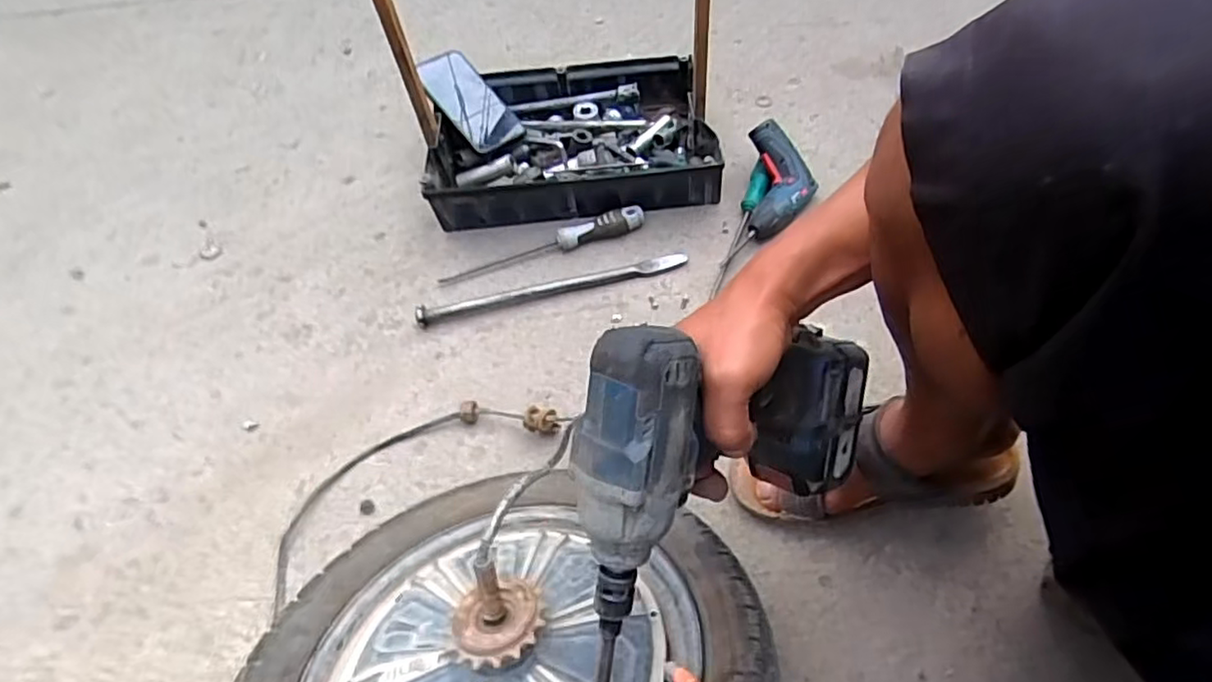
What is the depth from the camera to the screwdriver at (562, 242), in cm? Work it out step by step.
Edges: (437, 284), (644, 215)
Physical size parallel to the image plane: about 25.8 cm
Size in pixels = sqrt((644 - 437)^2 + (284 - 215)^2) = 218 px
Focal length: about 660 px
Distance = focal length * physical size / size in pixels = 660 * 25.8 / 218 = 78.1 cm
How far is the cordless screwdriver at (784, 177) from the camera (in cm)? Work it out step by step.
Edges: (770, 119), (770, 239)
Physical size parallel to the image plane: about 14.8 cm
Size in pixels = 239 - 119 = 120 px
Distance = focal length * physical size / size in pixels = 660 * 14.8 / 120 = 81.4 cm
